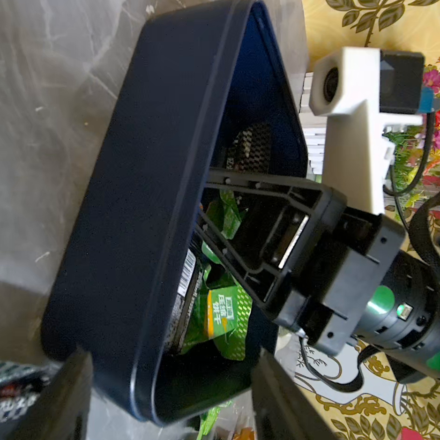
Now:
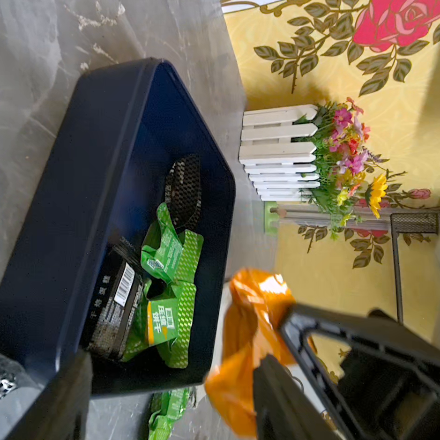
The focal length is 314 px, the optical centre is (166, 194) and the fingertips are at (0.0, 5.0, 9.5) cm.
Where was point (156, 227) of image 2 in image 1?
[217, 207]
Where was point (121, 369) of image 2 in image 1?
[178, 363]
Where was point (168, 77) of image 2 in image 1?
[256, 23]
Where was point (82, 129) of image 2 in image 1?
[151, 89]
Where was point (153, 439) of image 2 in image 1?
[203, 427]
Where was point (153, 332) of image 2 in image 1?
[213, 324]
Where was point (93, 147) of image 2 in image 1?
[168, 113]
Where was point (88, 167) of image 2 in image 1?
[162, 138]
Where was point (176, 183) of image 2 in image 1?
[241, 156]
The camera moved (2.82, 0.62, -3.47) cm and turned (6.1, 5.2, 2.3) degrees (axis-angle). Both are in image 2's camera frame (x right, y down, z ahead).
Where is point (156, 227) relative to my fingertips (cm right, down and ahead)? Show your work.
In image 1: (217, 207)
Lens distortion: small
Corrected for the turn = (217, 207) rotated by (-6.1, -5.2, -2.3) degrees = (190, 239)
Disparity in x = 190 - 156 = 34 px
Pixels from centre = 190 - 166 = 24 px
Depth = (focal length * move right - pixels from centre * move ahead) / disparity = (314 * 2.82 - 24 * (-3.47)) / 34 = (885.48 - (-83.28)) / 34 = 968.76 / 34 = 28.5 cm
Right of the camera = (x - centre x) * depth / focal length = (156 - 166) * 28.5 / 314 = -0.9 cm
Down from the camera = (y - centre y) * depth / focal length = (227 - 194) * 28.5 / 314 = 3.0 cm
From the fingertips = (right, down, depth) - fingertips = (-0.9, 3.0, 28.5) - (0.0, 5.0, 9.5) = (-0.9, -2.0, 19.0) cm
Would the fingertips close on that exact spot? no
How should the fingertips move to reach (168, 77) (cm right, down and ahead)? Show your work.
In image 1: (256, 23)
Lens distortion: small
Corrected for the turn = (256, 23) rotated by (-6.1, -5.2, -2.3) degrees = (216, 64)
Disparity in x = 216 - 168 = 48 px
Pixels from centre = 216 - 166 = 50 px
Depth = (focal length * move right - pixels from centre * move ahead) / disparity = (314 * 2.82 - 50 * (-3.47)) / 48 = (885.48 - (-173.5)) / 48 = 1058.98 / 48 = 22.1 cm
Right of the camera: about 0.2 cm
Down from the camera: about -7.7 cm
From the fingertips = (right, down, depth) - fingertips = (0.2, -7.7, 22.1) - (0.0, 5.0, 9.5) = (0.2, -12.7, 12.6) cm
Would the fingertips close on that exact spot? no
